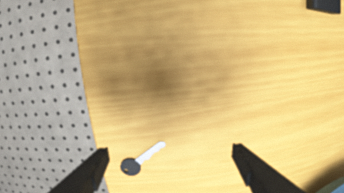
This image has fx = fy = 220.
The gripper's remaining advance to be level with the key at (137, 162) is 59 mm.
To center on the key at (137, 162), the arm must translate left.
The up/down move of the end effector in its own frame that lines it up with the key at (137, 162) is 46 mm down.
